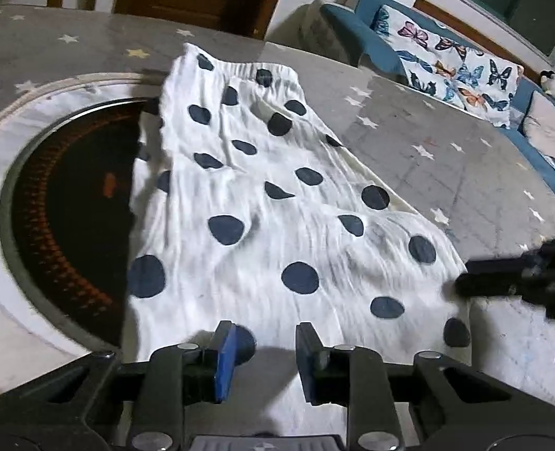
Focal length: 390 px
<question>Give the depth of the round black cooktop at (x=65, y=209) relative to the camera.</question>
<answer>roughly 7.5 inches</answer>
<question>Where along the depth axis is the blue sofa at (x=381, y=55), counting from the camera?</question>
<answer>roughly 53.3 inches</answer>
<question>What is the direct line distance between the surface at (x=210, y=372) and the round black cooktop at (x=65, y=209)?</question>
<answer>roughly 5.5 inches</answer>
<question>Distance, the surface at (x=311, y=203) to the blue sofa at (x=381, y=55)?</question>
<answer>roughly 52.6 inches</answer>
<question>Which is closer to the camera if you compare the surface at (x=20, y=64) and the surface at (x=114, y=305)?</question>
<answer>the surface at (x=114, y=305)</answer>
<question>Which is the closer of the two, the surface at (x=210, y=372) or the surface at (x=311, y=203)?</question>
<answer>the surface at (x=210, y=372)</answer>
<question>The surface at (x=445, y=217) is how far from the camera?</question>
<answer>roughly 12.7 inches</answer>
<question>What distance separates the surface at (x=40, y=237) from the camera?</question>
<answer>roughly 6.8 inches</answer>
